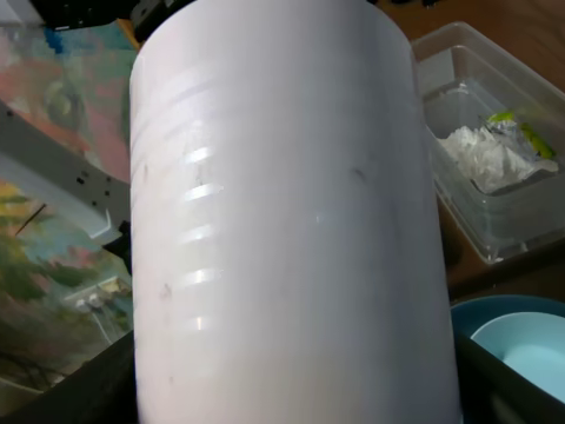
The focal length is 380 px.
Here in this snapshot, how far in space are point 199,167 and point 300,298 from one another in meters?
0.03

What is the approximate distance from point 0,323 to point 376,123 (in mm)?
1781

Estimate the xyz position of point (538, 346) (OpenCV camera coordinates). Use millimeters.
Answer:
(223, 117, 329)

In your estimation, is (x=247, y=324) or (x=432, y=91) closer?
(x=247, y=324)

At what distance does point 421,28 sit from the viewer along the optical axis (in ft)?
2.51

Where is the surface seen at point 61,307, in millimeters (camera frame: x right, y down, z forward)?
(-823, 358, 1422)

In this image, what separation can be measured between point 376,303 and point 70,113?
1.08 m

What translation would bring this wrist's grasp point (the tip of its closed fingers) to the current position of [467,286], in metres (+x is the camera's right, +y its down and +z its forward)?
(0.196, 0.045, 0.308)

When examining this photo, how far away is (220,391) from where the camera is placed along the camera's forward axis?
57 millimetres

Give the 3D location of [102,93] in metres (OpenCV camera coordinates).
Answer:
(-0.438, -0.289, 0.929)

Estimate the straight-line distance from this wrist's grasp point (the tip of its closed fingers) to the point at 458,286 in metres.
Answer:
0.37

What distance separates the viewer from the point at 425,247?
71 millimetres

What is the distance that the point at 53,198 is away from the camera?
15.39 inches

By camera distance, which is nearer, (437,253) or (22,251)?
(437,253)

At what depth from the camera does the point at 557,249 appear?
385mm

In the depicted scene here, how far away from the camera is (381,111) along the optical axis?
7.0cm

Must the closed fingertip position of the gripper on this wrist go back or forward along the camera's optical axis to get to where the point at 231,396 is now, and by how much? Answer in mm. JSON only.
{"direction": "back", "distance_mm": 39}

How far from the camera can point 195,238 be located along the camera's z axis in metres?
0.06

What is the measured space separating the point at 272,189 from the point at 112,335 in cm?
173.3

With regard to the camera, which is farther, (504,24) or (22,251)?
(22,251)

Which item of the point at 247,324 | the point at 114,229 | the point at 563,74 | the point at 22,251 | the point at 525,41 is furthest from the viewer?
the point at 22,251

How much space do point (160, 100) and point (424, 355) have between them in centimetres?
6.7

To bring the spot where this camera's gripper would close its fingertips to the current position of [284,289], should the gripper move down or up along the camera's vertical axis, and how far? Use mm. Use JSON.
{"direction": "up", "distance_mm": 23}

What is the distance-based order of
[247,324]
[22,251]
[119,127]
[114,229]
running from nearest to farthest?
[247,324] → [114,229] → [119,127] → [22,251]

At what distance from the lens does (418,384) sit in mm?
60

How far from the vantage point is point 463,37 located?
1.740 ft

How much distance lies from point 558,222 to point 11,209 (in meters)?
1.30
